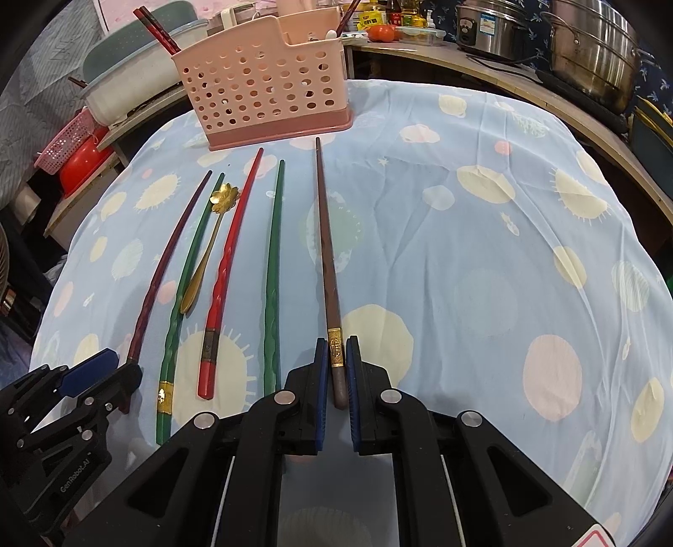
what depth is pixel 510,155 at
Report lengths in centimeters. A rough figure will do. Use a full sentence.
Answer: Pixel 510,155 has a depth from the camera of 19 centimeters.
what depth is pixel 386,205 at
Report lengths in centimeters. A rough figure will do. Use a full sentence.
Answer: Pixel 386,205 has a depth from the camera of 18 centimeters.
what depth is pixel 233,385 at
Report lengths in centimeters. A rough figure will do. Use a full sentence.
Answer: Pixel 233,385 has a depth from the camera of 12 centimeters.
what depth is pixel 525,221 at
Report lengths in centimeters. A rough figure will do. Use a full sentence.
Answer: Pixel 525,221 has a depth from the camera of 15 centimeters.
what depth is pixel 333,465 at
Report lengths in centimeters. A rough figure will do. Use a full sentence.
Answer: Pixel 333,465 has a depth from the camera of 10 centimeters.
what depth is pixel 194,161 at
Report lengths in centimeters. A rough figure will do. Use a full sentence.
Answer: Pixel 194,161 has a depth from the camera of 26 centimeters.
